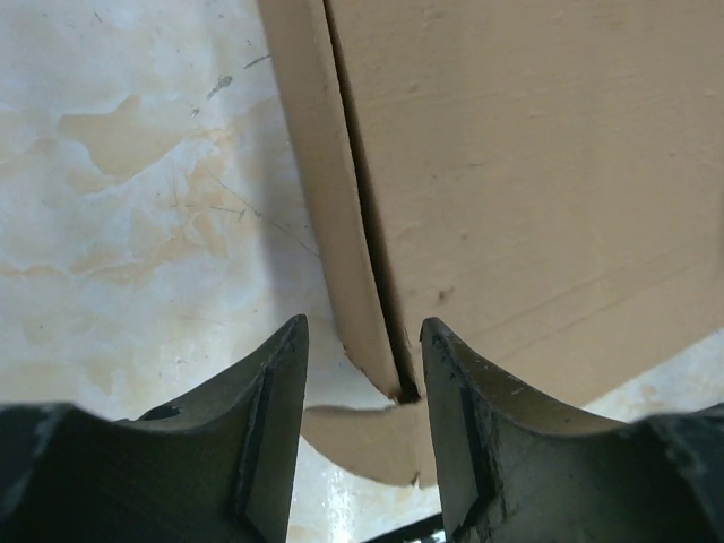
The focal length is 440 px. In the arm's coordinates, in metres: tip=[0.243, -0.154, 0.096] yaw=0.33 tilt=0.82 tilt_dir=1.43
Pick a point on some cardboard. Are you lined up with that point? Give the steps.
Cardboard: pixel (516, 155)
Spot straight below the gripper: (301, 286)
Error right in the image ≈ 0.072 m
Error up in the image ≈ 0.061 m
Image right, in the arm's axes = (cos(yaw), sin(yaw)) = (cos(0.33), sin(0.33)) = (0.946, 0.324)
Image up, in the arm's axes = (-sin(yaw), cos(yaw)) = (-0.324, 0.946)
Move = error right × image right + error up × image up = 0.072 × (0.946, 0.324) + 0.061 × (-0.324, 0.946) = (0.048, 0.081) m
Goal = tip + move = (0.243, -0.154) + (0.048, 0.081) = (0.291, -0.073) m
Length of the move = √(0.048² + 0.081²) = 0.094 m
Lined up (within 0.02 m)? 0.094 ≥ 0.02, so no
